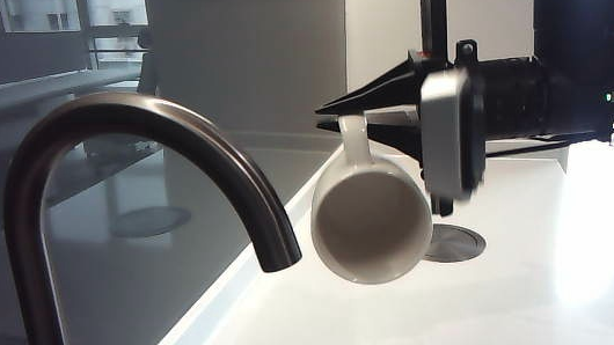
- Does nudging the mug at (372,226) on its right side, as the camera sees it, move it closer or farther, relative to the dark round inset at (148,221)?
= closer
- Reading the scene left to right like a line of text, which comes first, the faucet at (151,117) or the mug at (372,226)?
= the faucet
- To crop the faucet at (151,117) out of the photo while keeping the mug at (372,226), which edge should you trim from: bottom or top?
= top
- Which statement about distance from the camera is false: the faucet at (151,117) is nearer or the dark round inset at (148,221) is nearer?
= the dark round inset is nearer
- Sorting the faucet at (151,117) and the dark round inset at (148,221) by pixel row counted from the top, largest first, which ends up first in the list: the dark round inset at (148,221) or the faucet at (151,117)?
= the dark round inset
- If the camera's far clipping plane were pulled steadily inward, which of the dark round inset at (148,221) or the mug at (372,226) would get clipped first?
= the dark round inset
